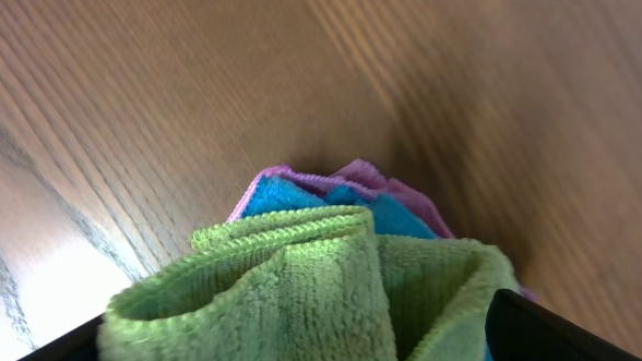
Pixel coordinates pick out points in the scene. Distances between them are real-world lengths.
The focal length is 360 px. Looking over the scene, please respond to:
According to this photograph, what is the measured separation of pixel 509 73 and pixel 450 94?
0.055 metres

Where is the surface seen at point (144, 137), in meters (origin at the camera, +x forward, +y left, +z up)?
(0.208, 0.104, 0.025)

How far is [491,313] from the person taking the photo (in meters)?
0.093

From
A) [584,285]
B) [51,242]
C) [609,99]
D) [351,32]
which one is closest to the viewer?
[51,242]

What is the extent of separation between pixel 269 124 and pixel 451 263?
139mm

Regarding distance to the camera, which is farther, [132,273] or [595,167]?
[595,167]

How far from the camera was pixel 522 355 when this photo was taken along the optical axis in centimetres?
8.0

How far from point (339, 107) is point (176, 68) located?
10.4cm

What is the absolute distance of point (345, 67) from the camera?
0.786ft

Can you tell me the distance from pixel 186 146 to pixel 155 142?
0.017 m

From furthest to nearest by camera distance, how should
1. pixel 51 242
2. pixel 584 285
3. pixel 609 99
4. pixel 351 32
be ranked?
1. pixel 609 99
2. pixel 584 285
3. pixel 351 32
4. pixel 51 242

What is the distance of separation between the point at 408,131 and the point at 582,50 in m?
0.172

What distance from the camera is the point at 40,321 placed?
0.188 metres

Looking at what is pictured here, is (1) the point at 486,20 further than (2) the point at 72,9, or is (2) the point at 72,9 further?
(1) the point at 486,20

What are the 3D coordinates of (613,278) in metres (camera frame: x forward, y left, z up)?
(0.270, -0.224, -0.075)

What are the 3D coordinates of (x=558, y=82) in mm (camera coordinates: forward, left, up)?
(278, -186, 77)

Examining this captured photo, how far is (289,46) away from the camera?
0.764ft

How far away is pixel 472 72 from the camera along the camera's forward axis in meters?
0.261

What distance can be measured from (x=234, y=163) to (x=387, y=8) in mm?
153

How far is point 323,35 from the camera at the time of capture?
9.40 inches

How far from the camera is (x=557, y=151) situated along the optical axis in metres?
0.271

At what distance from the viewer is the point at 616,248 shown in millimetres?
274
